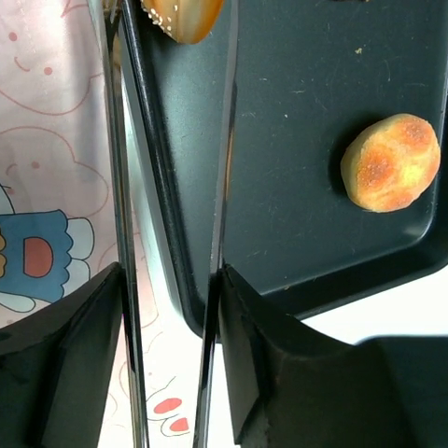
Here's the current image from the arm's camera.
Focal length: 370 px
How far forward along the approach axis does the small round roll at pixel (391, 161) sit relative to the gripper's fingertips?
9.4 cm.
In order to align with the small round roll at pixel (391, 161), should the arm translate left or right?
I'm going with right.
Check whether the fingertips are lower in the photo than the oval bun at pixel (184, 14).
Yes.
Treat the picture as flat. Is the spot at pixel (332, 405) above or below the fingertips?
In the picture, the spot at pixel (332, 405) is below the fingertips.
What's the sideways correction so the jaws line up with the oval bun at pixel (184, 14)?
Should be 0.5 cm to the right.
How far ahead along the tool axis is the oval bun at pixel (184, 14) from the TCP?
Close to 9.9 cm.
